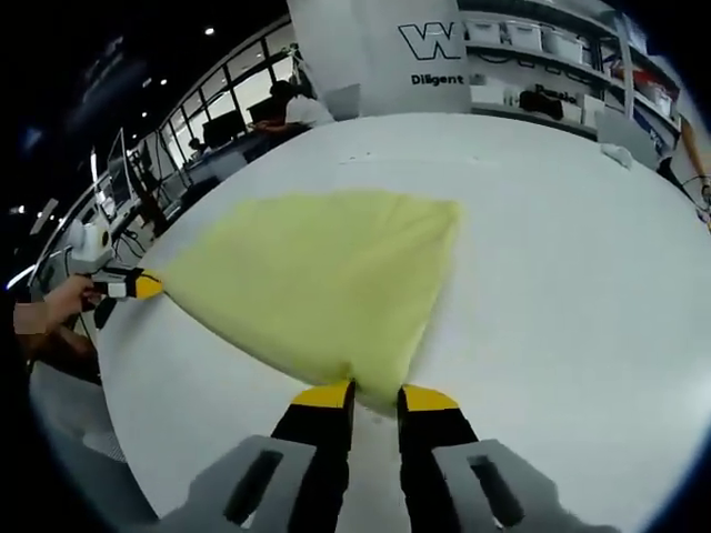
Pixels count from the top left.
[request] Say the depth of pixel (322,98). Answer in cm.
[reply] Close to 175.9 cm.
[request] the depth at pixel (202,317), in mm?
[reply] 188 mm, roughly.
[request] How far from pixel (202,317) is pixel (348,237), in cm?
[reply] Straight line: 16.7 cm.
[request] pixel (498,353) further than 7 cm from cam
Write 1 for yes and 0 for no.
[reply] 1
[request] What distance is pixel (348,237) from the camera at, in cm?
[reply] The camera is 21.3 cm from pixel (348,237).
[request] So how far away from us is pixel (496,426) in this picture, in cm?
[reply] The camera is 9.3 cm from pixel (496,426).
